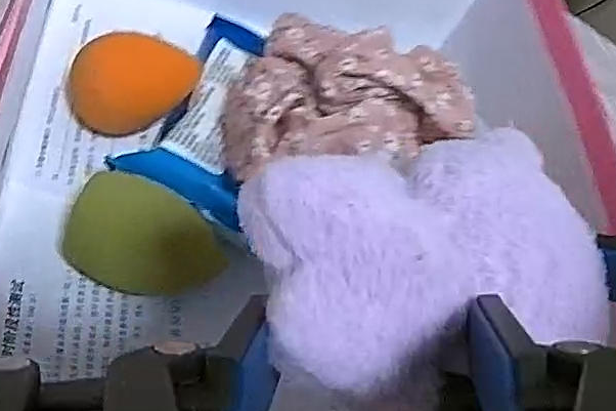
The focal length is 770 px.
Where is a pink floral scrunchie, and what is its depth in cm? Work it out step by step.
Location: (342, 99)
Edge pixels: (225, 102), (461, 79)
Size in the image = √((461 - 225)² + (102 - 79)²) = 237 px
Real size ≈ 8.8 cm
Depth = focal length · real size / size in the image = 770 · 8.8 / 237 = 28.6 cm
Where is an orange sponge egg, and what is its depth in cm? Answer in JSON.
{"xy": [129, 94], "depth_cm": 27.3}
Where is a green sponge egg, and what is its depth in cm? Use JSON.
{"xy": [137, 238], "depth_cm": 24.3}
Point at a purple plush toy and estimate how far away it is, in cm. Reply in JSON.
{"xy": [424, 243], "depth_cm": 14.5}
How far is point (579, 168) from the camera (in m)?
0.276
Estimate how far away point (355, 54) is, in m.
0.269
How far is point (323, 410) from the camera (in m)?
0.261
